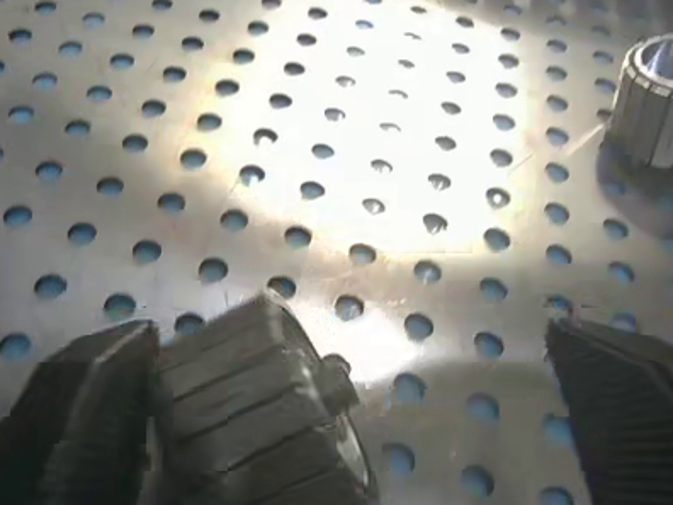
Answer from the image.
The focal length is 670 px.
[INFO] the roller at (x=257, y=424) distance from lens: 0.092 metres
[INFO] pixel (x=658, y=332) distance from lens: 0.149 metres
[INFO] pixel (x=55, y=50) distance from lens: 0.180 metres
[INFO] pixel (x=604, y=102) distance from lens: 0.202 metres
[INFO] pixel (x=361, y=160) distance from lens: 0.171 metres
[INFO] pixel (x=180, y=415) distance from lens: 0.097 metres
